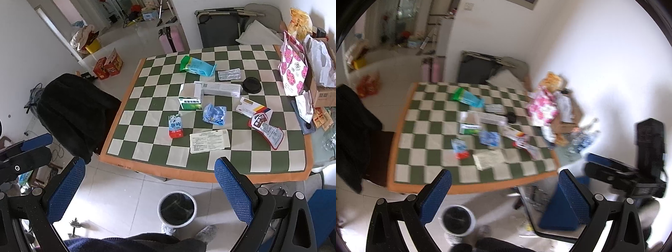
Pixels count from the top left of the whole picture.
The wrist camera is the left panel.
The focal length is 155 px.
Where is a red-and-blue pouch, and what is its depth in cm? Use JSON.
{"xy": [175, 126], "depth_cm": 57.1}
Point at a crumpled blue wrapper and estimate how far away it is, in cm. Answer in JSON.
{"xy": [214, 114], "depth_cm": 53.9}
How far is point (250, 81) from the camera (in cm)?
54.6
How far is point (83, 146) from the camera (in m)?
1.10
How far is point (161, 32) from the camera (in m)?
1.61
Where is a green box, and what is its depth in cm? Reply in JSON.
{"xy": [190, 100], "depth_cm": 56.6}
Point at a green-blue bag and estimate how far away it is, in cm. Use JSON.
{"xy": [197, 65], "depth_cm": 70.2}
